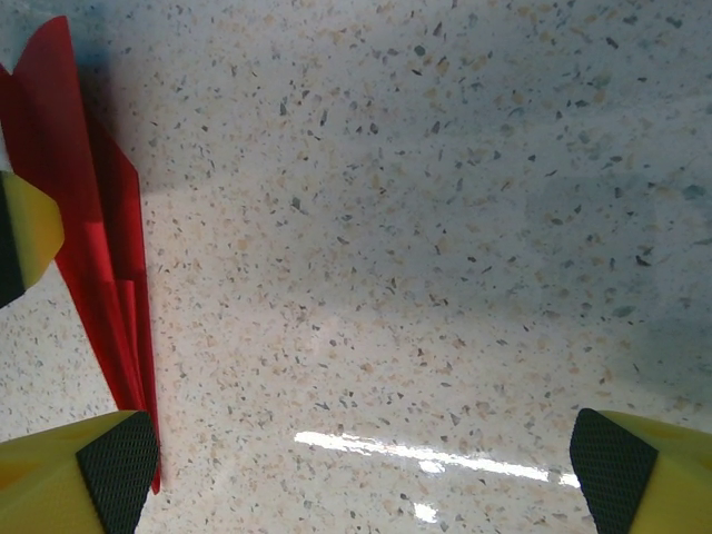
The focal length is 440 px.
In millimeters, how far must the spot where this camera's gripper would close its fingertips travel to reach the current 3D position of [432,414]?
43

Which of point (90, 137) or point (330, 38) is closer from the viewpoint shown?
point (330, 38)

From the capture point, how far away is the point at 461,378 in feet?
0.410

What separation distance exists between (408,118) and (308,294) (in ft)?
0.208

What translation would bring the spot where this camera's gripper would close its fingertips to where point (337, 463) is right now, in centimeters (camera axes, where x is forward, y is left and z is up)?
(5.3, 0.8, -3.0)

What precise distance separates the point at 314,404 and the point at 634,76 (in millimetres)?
130

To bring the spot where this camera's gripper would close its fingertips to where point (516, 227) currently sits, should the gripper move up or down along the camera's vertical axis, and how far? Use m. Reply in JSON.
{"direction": "up", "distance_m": 0.046}

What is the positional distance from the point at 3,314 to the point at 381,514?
225 mm

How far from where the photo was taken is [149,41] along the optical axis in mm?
167

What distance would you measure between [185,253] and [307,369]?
0.067 metres

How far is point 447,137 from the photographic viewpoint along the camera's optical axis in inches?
4.75

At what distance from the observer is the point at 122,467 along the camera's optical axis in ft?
0.268

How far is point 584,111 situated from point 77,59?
0.202 meters

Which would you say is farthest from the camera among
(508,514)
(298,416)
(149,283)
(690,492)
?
(149,283)

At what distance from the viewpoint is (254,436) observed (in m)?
0.161

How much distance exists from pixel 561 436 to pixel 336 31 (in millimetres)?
133

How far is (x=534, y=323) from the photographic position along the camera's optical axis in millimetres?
115

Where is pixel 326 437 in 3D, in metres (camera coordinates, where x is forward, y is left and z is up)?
(0.147, 0.011, -0.056)

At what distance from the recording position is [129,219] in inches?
6.99

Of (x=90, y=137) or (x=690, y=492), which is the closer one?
(x=690, y=492)

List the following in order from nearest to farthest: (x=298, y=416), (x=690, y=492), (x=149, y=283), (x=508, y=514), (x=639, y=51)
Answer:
1. (x=690, y=492)
2. (x=639, y=51)
3. (x=508, y=514)
4. (x=298, y=416)
5. (x=149, y=283)

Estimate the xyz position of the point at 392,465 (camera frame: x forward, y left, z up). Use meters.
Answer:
(0.137, -0.011, -0.062)

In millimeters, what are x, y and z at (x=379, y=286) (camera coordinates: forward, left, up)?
(134, -7, -5)

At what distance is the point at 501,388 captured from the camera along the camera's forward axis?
12.0 centimetres

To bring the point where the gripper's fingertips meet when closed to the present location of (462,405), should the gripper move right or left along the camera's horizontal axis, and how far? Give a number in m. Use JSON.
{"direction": "right", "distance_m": 0.029}

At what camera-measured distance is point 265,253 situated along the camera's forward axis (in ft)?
0.497
